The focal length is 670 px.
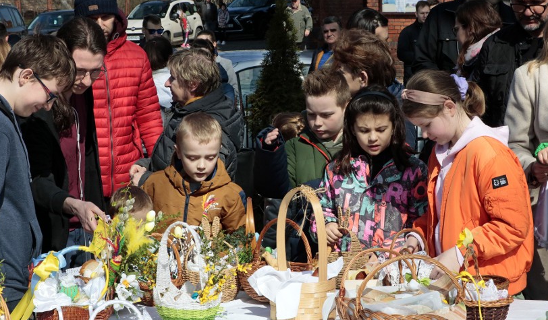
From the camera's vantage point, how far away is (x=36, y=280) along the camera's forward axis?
2335mm

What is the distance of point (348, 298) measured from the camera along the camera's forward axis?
2.32m

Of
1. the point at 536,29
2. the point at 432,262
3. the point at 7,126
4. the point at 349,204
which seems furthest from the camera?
the point at 536,29

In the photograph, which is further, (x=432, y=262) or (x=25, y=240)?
(x=25, y=240)

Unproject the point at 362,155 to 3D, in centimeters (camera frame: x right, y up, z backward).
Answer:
(45, 2, -342)

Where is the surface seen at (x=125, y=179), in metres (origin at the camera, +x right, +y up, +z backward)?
(-0.99, -0.13, -4.47)

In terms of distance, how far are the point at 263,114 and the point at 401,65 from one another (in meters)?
7.80

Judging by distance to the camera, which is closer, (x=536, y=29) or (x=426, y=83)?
(x=426, y=83)

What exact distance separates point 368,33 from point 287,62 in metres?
3.33

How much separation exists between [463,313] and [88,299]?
50.9 inches

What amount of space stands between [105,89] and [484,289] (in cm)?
285

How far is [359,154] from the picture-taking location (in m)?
3.43

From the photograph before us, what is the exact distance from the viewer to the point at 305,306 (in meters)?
2.54

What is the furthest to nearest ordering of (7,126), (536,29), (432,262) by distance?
(536,29)
(7,126)
(432,262)

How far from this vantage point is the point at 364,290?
246 cm

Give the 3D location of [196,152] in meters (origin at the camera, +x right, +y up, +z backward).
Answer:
(-0.42, 0.04, -3.62)

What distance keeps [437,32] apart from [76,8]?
296 centimetres

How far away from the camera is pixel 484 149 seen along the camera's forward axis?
2.86 metres

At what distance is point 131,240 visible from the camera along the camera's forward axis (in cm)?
252

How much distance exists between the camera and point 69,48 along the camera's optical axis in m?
3.53

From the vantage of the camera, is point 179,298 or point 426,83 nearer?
point 179,298

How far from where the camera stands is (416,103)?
304cm

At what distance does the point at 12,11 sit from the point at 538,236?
1821 cm
